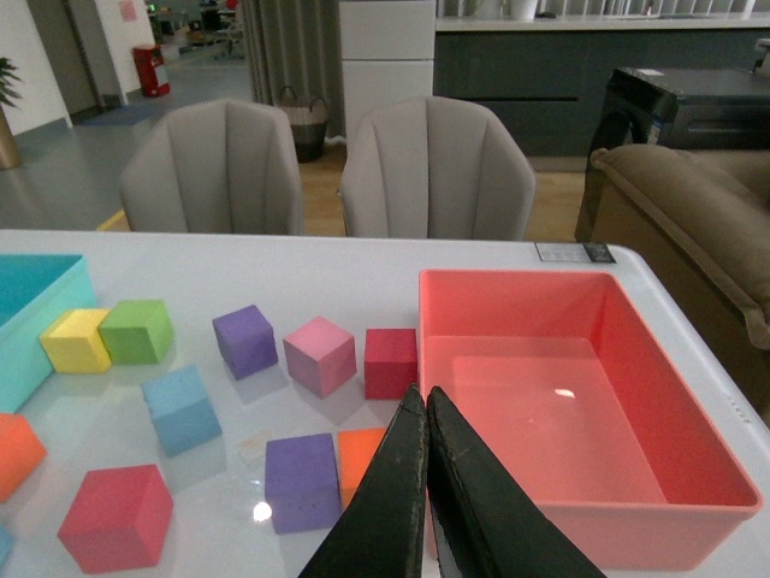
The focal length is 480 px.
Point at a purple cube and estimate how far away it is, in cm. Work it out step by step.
Pixel: (301, 464)
Opposite edges: (295, 437), (307, 530)
Size in the image = √((307 − 295)² + (530 − 437)²) = 94 px
Physical size ≈ 8.3 cm
Depth = focal length × physical size ÷ size in the image = 480 × 8.3 ÷ 94 = 42.4 cm
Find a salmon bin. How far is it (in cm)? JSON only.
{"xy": [546, 358], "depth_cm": 62.8}
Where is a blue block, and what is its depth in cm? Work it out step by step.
Pixel: (183, 416)
Opposite edges: (166, 375), (195, 445)
Size in the image = √((195 − 166)² + (445 − 375)²) = 76 px
Physical size ≈ 8.2 cm
Depth = focal length × physical size ÷ size in the image = 480 × 8.2 ÷ 76 = 51.8 cm
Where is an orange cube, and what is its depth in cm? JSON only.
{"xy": [22, 450], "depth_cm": 47.7}
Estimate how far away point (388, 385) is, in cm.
56.2
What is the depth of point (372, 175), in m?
1.153
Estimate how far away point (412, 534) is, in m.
0.062
